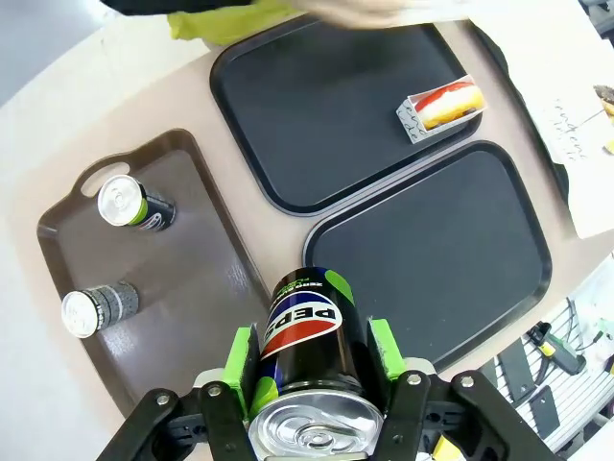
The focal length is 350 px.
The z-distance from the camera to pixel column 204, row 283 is forty-three centimetres.
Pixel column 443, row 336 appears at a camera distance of forty-five centimetres.
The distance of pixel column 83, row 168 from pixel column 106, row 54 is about nineteen centimetres.
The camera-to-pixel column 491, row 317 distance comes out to forty-five centimetres.
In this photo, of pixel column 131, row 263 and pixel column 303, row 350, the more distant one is pixel column 131, row 263.
